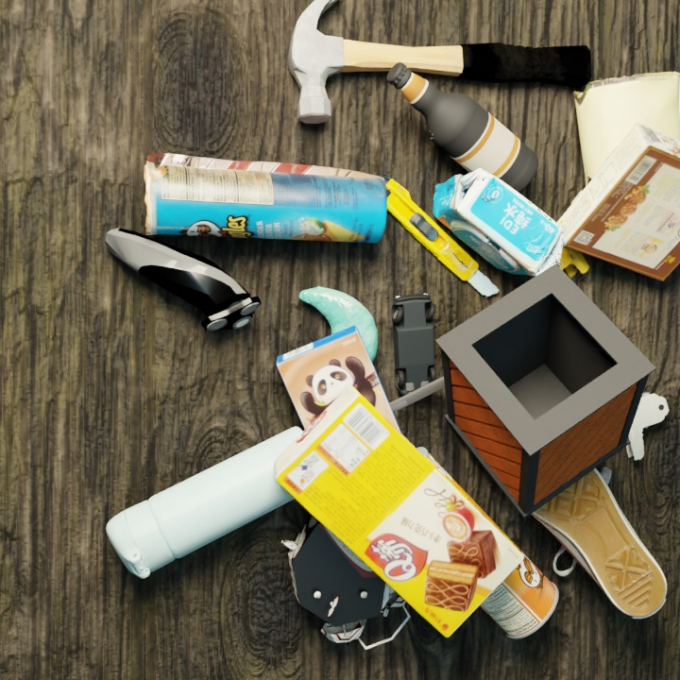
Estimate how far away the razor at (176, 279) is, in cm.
84.1
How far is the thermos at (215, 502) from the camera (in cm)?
84.5
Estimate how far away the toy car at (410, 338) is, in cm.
91.1
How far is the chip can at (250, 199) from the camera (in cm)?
84.8
